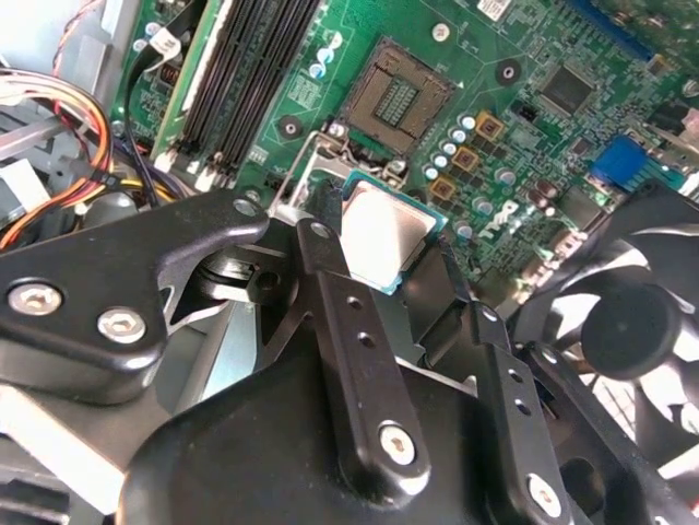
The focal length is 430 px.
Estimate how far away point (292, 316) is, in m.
0.097
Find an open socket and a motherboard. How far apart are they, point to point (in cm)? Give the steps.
Open socket: pixel (399, 101), depth ≈ 20.6 cm
Motherboard: pixel (513, 121), depth ≈ 21.2 cm
Offset across the image ≈ 5.8 cm
Depth offset = 21.2 − 20.6 = 0.6 cm
Total distance = √(offset across the image² + depth offset²) = √(5.8² + 0.6²) = 5.8 cm
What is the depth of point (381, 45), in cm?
19.2
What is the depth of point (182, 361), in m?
0.276
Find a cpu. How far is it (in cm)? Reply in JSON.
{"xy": [384, 234], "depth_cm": 14.9}
